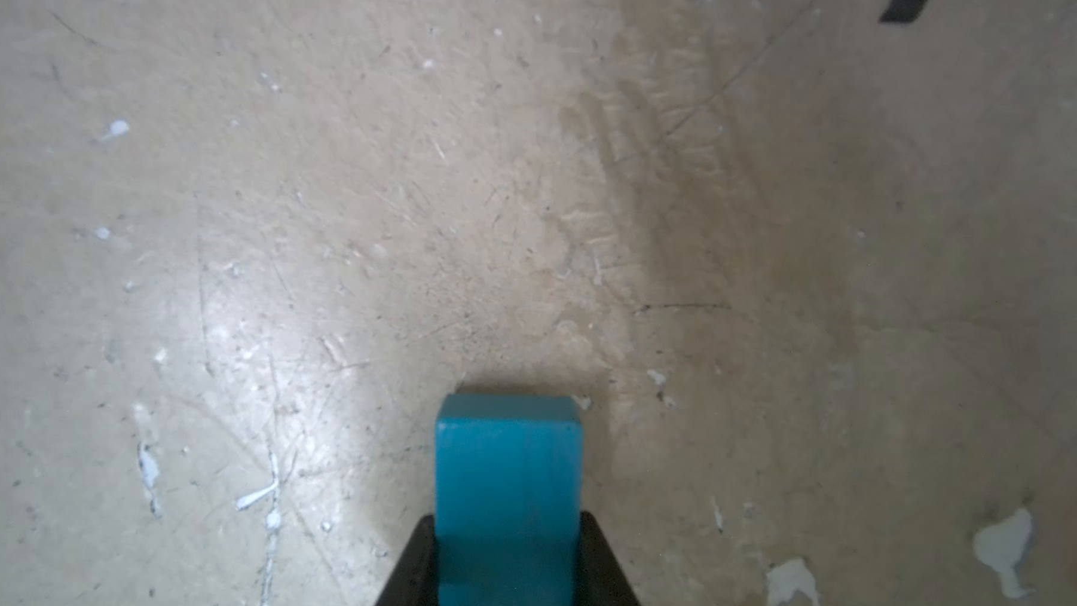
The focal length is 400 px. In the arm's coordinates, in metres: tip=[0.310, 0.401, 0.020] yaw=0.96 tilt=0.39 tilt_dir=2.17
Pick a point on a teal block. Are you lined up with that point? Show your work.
Teal block: at (507, 511)
Where the gripper would land: (502, 538)
Offset right in the picture ~ -0.001 m
Offset up in the picture ~ 0.013 m
Picture right, in the arm's axes = (cos(yaw), sin(yaw)) = (cos(0.96), sin(0.96)) = (0.574, 0.819)
Picture up, in the arm's axes = (-sin(yaw), cos(yaw)) = (-0.819, 0.574)
Move = offset right * picture right + offset up * picture up = -0.001 * (0.574, 0.819) + 0.013 * (-0.819, 0.574) = (-0.011, 0.007) m
New position = tip + move = (0.310, 0.401) + (-0.011, 0.007) = (0.299, 0.408) m
Length of the move = sqrt((-0.011)**2 + 0.007**2) = 0.013 m
Lined up (within 0.02 m)? 0.013 < 0.02, so yes
